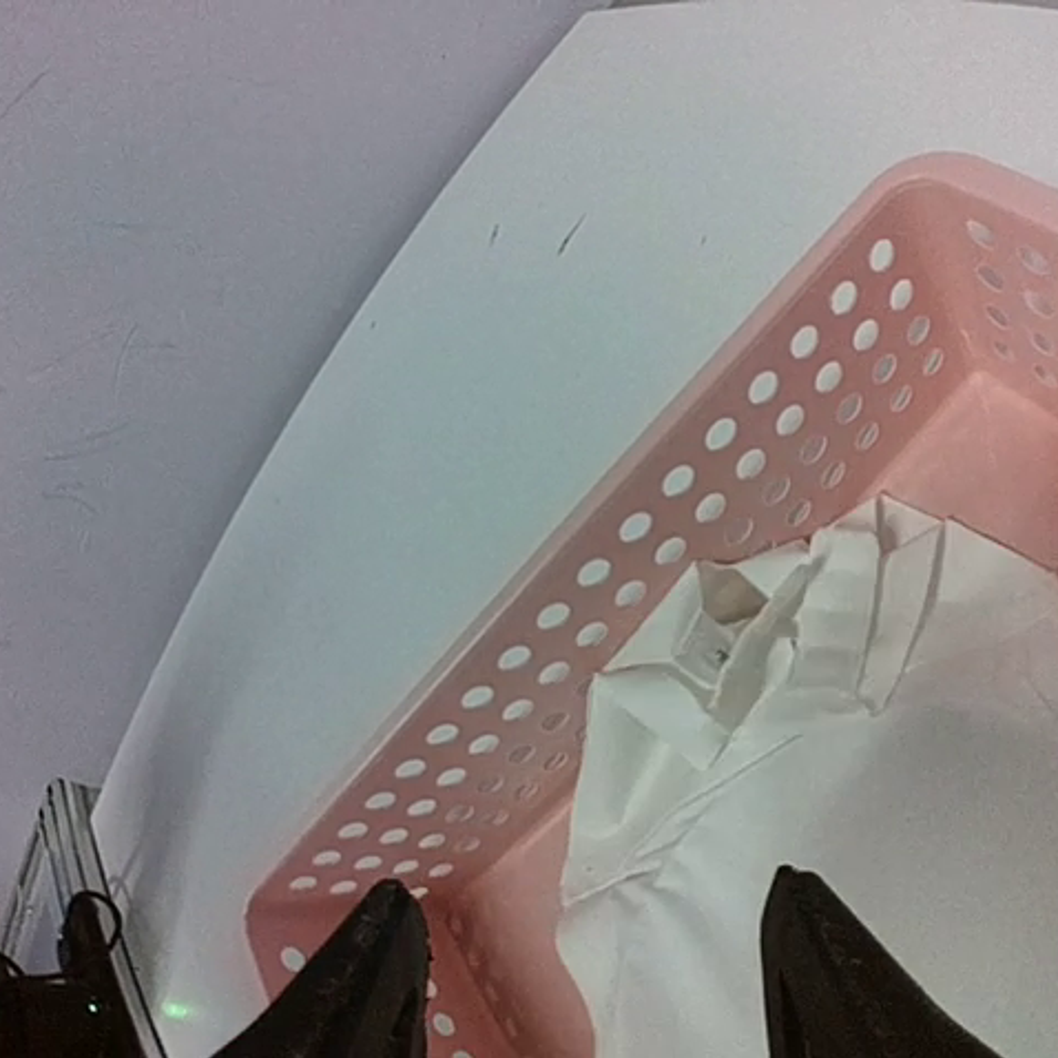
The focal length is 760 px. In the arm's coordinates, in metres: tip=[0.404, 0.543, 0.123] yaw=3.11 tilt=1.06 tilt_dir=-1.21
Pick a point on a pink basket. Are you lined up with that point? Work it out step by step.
Pink basket: pixel (946, 364)
Going straight down, the gripper lands at: (847, 891)
Offset right in the image ≈ 0.058 m
Offset up in the image ≈ 0.136 m
Image right, in the arm's axes = (cos(yaw), sin(yaw)) = (cos(3.11), sin(3.11)) = (-1.000, 0.032)
Image up, in the arm's axes = (-sin(yaw), cos(yaw)) = (-0.032, -1.000)
Move = offset right * image right + offset up * image up = 0.058 * (-1.000, 0.032) + 0.136 * (-0.032, -1.000) = (-0.062, -0.134) m
Goal = tip + move = (0.404, 0.543) + (-0.062, -0.134) = (0.342, 0.409) m
Length of the move = sqrt((-0.062)^2 + (-0.134)^2) = 0.148 m
Lined up (within 0.02 m)? 0.148 >= 0.02, so no
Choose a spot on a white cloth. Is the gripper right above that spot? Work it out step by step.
White cloth: pixel (882, 707)
Going straight down, the gripper lands at: (847, 891)
Offset right in the image ≈ 0.024 m
Offset up in the image ≈ 0.041 m
Image right, in the arm's axes = (cos(yaw), sin(yaw)) = (cos(3.11), sin(3.11)) = (-1.000, 0.032)
Image up, in the arm's axes = (-sin(yaw), cos(yaw)) = (-0.032, -1.000)
Move = offset right * image right + offset up * image up = 0.024 * (-1.000, 0.032) + 0.041 * (-0.032, -1.000) = (-0.025, -0.040) m
Goal = tip + move = (0.404, 0.543) + (-0.025, -0.040) = (0.379, 0.503) m
Length of the move = sqrt((-0.025)^2 + (-0.040)^2) = 0.047 m
Lined up (within 0.02 m)? 0.047 >= 0.02, so no
